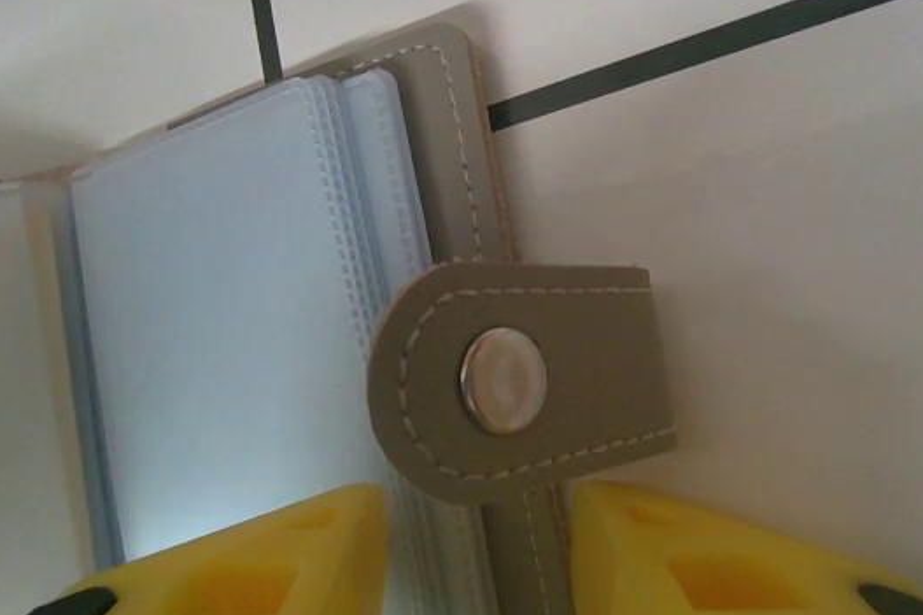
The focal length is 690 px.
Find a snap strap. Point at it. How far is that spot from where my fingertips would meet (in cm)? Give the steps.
Where the fingertips would meet: pixel (482, 518), depth: about 9.3 cm
Snap strap: pixel (512, 379), depth: about 6.3 cm
Forward = object depth - fingertip depth = 6.3 - 9.3 = -3.0 cm
Right of the fingertips: about 0.2 cm
Down from the fingertips: about -2.4 cm
Straight-line distance = sqrt(forward^2 + right^2 + down^2) = sqrt((-3.0)^2 + 0.2^2 + (-2.4)^2) = 3.8 cm
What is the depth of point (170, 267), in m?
0.11
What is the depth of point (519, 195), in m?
0.10
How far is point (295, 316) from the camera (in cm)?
9.8
